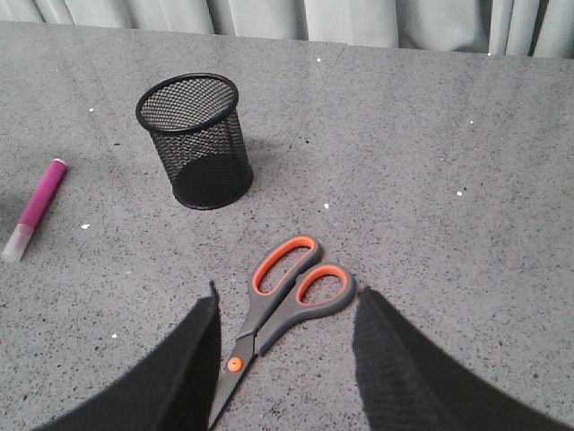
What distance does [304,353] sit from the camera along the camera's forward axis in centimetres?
31.1

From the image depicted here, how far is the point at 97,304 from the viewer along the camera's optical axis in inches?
14.07

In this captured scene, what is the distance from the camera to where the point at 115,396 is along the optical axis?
0.230ft

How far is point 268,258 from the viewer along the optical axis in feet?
1.192

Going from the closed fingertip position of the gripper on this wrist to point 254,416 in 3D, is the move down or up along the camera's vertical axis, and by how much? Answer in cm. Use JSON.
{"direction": "down", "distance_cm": 10.3}

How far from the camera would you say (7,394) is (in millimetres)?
312

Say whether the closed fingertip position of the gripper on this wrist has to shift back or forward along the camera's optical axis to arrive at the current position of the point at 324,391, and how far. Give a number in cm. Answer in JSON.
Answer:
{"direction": "forward", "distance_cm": 17.4}

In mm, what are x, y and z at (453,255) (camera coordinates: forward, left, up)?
(354, -131, -40)

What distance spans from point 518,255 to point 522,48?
0.346 metres

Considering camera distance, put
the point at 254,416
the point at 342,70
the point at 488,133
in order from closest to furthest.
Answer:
the point at 254,416 → the point at 488,133 → the point at 342,70

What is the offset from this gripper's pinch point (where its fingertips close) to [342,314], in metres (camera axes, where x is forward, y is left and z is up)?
(0.212, -0.038, -0.049)

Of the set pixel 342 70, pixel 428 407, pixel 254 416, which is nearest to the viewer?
pixel 428 407

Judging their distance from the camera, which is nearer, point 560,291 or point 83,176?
point 560,291

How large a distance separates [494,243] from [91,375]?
322 millimetres

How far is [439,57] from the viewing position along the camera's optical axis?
567 mm

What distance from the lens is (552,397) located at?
0.893 ft

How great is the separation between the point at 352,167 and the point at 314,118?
3.87 inches

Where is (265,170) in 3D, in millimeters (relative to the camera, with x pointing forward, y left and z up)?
(453, 26, 37)

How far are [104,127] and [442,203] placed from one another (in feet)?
1.325

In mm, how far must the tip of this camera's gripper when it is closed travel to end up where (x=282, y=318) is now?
213

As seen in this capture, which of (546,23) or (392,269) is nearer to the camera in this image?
(392,269)

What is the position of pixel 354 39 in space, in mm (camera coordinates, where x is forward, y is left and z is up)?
(617, -90, 233)

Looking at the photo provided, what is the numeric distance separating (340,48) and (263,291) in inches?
15.79

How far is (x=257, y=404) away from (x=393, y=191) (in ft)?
0.726

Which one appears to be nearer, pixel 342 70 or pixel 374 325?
pixel 374 325

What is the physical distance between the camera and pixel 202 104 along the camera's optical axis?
1.402ft

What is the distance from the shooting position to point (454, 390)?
0.228 ft
